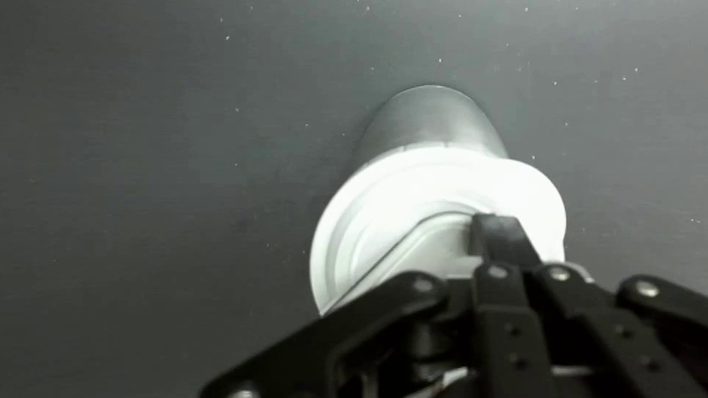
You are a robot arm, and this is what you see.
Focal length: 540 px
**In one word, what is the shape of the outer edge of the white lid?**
Round

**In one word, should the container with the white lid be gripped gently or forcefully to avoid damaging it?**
Gently

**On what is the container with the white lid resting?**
On a dark surface

**How far into the scene is the bright lid near (384, 207), counting from the camera? Roughly is fine.**
17 centimetres

**Quick sanity check: point (625, 93) more than 30 centimetres out from the camera? Yes or no?**
Yes

